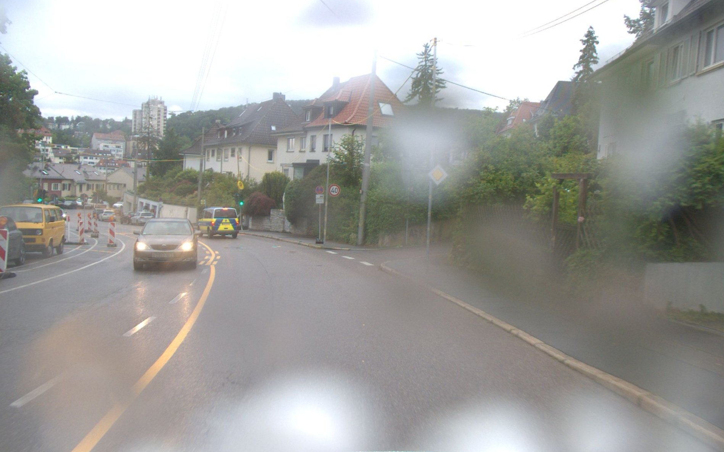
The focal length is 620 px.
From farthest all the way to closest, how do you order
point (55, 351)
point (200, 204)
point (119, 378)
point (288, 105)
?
point (288, 105) → point (200, 204) → point (55, 351) → point (119, 378)

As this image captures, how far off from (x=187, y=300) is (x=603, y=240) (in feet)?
26.4

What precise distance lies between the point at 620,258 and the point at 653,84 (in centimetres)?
1469

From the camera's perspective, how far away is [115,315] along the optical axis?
31.9 ft

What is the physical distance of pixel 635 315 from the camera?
975 centimetres

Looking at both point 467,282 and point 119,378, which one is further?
point 467,282

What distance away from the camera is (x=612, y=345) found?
750 centimetres

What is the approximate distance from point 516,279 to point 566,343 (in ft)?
25.8

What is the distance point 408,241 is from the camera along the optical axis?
1177 inches

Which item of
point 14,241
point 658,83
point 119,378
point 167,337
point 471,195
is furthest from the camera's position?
point 658,83

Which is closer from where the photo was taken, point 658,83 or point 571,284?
point 571,284

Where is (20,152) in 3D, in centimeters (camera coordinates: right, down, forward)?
(-2219, -453, 4028)

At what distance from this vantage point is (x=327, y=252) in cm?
2709

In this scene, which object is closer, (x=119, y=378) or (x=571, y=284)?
(x=119, y=378)

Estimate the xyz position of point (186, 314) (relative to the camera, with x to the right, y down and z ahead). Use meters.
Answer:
(-2.79, 1.34, 9.85)

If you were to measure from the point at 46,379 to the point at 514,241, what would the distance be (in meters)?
12.4

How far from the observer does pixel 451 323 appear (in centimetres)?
937

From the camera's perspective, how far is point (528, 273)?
603 inches

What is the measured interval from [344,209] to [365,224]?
4.87 meters

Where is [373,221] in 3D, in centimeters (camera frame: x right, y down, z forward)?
(56, -23, 3069)

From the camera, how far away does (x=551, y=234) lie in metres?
14.4

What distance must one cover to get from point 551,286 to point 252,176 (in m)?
59.1

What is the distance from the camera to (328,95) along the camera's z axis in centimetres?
5884
